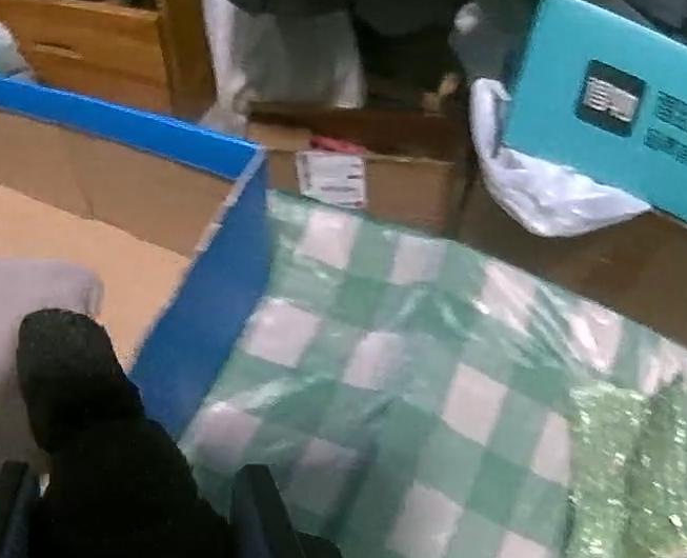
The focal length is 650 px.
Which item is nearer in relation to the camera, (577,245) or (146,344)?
(146,344)

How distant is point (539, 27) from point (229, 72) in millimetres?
416

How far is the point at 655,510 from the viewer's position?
11.34 inches

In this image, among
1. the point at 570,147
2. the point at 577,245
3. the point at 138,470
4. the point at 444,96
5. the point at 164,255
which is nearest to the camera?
the point at 138,470

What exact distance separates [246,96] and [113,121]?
504mm

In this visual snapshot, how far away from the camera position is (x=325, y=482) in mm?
304

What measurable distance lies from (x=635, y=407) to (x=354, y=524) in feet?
0.576

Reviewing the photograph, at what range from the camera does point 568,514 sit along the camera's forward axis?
1.043 feet

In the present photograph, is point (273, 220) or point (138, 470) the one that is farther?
point (273, 220)

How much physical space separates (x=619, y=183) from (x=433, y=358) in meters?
0.279

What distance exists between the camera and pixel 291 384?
0.342 metres

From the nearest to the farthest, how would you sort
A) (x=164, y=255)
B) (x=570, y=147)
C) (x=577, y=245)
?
(x=164, y=255) < (x=570, y=147) < (x=577, y=245)

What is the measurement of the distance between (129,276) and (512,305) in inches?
8.92

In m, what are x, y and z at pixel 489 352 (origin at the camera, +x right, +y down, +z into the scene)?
(0.082, 0.038, 0.351)

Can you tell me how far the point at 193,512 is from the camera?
0.344ft

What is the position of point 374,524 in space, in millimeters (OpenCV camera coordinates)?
(19, 113, 291)

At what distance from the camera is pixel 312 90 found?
2.731 ft

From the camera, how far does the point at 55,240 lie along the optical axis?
386mm

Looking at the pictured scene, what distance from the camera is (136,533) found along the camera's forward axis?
0.321 ft

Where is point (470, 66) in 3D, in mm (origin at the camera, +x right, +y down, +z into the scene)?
(139, -210, 630)

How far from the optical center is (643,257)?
1.875 ft

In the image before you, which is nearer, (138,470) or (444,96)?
(138,470)

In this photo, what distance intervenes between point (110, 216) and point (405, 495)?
24.0cm
